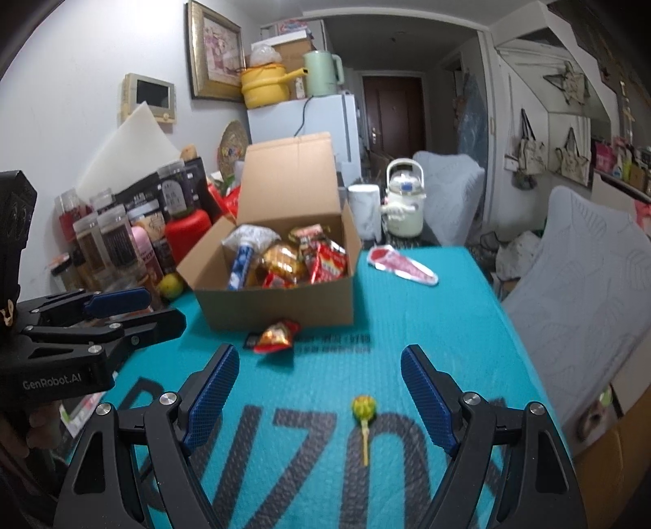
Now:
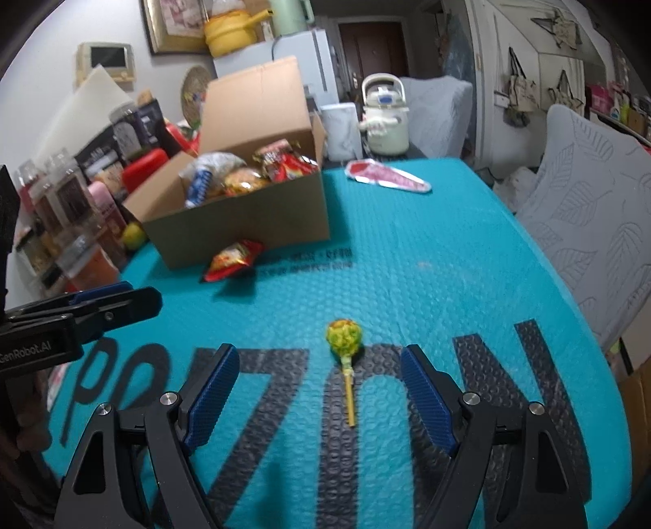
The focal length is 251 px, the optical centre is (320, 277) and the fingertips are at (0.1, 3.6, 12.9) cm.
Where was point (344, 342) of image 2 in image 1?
[364, 411]
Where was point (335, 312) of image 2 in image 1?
[357, 388]
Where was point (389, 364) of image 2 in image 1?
[393, 426]
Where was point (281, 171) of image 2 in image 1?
[317, 260]
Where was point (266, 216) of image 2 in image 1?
[303, 301]
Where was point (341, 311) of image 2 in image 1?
[362, 388]
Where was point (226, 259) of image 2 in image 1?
[272, 338]
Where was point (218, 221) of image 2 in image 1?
[265, 303]
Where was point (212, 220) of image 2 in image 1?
[258, 301]
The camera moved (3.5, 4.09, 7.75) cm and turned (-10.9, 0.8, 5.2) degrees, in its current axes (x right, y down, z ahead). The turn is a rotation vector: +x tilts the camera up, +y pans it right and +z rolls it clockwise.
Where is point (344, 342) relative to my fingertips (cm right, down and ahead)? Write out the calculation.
Same point in image 1: (364, 411)
Lens distortion: too large to triangulate
Depth ≈ 17.0 cm
Right of the camera = (x − centre x) × depth / focal length = (344 − 320) × 17.0 / 251 = 1.6 cm
Down from the camera = (y − centre y) × depth / focal length = (342 − 277) × 17.0 / 251 = 4.4 cm
Offset = (right, down, depth) − fingertips = (1.6, 4.4, 17.0) − (0.1, 3.6, 12.9) = (1.5, 0.8, 4.1) cm
Would closing now pinch that exact spot? no
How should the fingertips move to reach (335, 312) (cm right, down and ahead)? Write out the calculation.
Same point in image 1: (357, 388)
Lens distortion: too large to triangulate
Depth ≈ 21.5 cm
Right of the camera = (x − centre x) × depth / focal length = (335 − 320) × 21.5 / 251 = 1.3 cm
Down from the camera = (y − centre y) × depth / focal length = (312 − 277) × 21.5 / 251 = 3.0 cm
Offset = (right, down, depth) − fingertips = (1.3, 3.0, 21.5) − (0.1, 3.6, 12.9) = (1.2, -0.6, 8.6) cm
Would closing now pinch that exact spot? no
